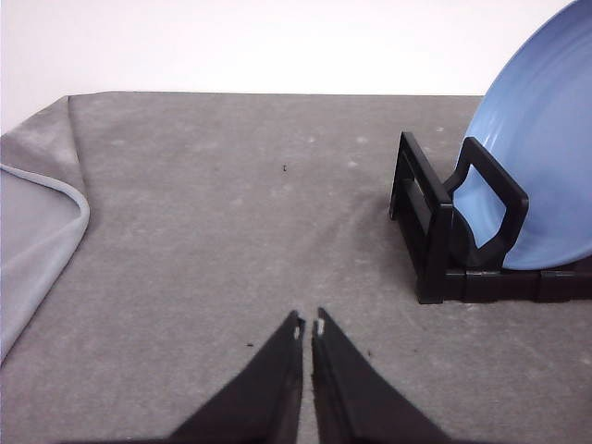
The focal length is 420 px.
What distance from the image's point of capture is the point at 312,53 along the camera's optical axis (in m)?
0.668

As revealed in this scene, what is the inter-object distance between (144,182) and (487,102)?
1.120 ft

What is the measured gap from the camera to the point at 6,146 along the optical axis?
498mm

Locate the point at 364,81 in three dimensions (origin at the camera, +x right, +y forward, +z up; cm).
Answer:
(9.3, 69.0, 22.9)

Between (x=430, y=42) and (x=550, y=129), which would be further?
(x=430, y=42)

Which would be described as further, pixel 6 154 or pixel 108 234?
pixel 6 154

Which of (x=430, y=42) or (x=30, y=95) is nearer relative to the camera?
(x=430, y=42)

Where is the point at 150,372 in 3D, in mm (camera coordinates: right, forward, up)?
(-91, 244, -87)

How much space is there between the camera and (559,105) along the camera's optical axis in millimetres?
323

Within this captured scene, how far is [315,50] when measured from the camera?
26.24 inches

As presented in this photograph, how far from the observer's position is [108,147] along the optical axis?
51.3 centimetres

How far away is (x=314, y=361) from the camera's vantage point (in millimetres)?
107

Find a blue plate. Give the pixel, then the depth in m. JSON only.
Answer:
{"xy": [547, 166], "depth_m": 0.316}

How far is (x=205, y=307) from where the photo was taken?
0.287m

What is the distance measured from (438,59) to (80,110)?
1.818 feet

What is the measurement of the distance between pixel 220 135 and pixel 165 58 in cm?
22.6

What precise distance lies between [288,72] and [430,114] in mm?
238

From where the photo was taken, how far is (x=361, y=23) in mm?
646
